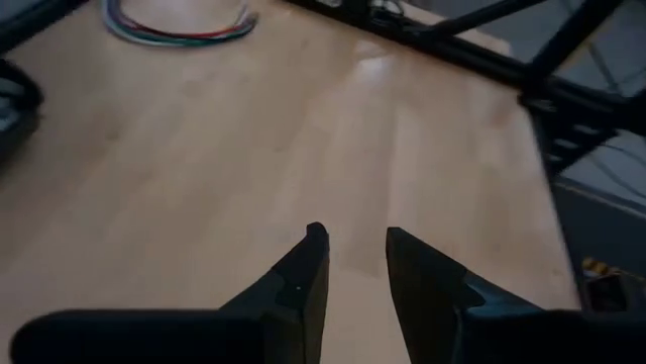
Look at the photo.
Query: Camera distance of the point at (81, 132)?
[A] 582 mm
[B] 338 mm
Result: [B] 338 mm
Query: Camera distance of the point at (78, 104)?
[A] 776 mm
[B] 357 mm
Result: [B] 357 mm
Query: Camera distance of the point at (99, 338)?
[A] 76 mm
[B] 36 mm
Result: [B] 36 mm
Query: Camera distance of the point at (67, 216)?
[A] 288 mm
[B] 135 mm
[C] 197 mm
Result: [A] 288 mm
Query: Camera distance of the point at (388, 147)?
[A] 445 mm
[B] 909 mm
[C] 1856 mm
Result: [A] 445 mm
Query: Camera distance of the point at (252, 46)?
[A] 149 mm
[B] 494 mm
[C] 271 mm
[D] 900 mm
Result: [B] 494 mm
